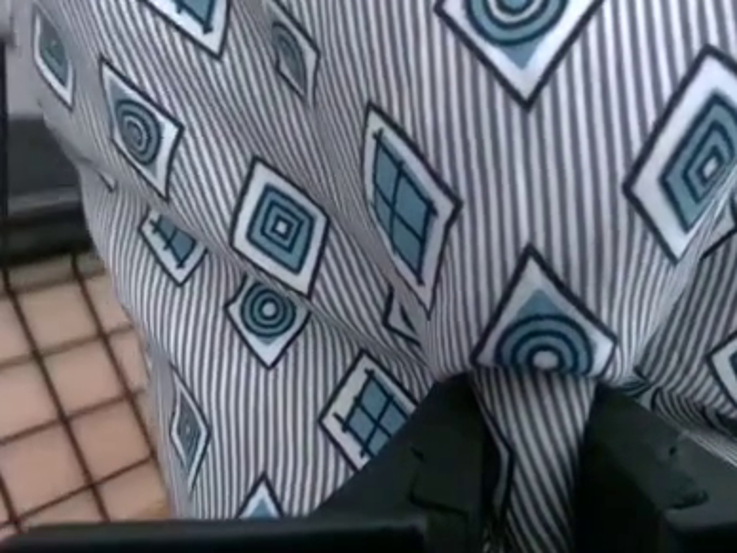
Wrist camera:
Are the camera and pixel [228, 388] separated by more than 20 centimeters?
No
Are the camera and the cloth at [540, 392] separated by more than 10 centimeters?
No
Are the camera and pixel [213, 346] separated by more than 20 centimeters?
No
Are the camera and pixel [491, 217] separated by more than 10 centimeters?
No
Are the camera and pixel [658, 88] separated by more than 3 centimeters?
Yes
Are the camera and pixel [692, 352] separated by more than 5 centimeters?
Yes
